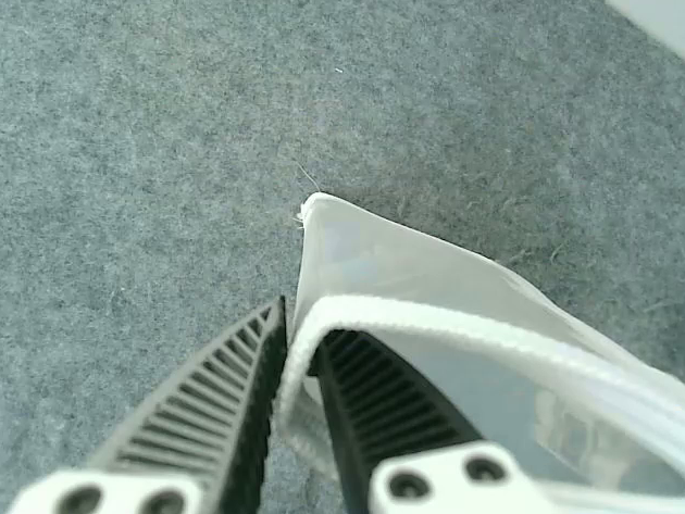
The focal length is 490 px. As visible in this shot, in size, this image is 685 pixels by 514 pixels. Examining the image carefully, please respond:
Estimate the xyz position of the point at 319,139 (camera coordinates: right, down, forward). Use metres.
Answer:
(-0.014, -0.072, 0.300)

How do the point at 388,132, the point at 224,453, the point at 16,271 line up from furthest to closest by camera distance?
the point at 388,132
the point at 16,271
the point at 224,453

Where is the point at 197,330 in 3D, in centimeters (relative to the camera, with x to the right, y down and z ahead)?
(-8.3, 4.2, 28.2)

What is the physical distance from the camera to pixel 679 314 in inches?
13.51

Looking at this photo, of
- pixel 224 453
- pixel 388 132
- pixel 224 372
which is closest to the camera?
pixel 224 453

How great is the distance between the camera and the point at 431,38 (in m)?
0.317

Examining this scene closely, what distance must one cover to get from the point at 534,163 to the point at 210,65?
214 mm

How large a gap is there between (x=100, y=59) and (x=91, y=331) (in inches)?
6.03

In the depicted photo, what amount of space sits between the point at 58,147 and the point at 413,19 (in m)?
0.226

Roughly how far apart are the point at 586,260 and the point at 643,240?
0.046 m

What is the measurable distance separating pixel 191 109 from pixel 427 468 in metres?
0.262

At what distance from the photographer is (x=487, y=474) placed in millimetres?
78

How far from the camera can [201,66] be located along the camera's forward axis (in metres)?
0.289

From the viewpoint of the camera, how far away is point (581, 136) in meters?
0.335

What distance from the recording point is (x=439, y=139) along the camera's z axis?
0.315 metres

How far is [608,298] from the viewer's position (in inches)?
13.11

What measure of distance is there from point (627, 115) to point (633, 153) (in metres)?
0.027

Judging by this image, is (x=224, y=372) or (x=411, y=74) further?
(x=411, y=74)

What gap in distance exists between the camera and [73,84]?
27.5 centimetres

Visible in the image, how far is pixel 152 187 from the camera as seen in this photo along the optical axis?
11.05 inches

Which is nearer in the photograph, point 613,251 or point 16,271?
point 16,271

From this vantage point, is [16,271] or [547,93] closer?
[16,271]

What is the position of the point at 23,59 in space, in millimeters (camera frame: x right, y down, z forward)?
(-176, -109, 271)
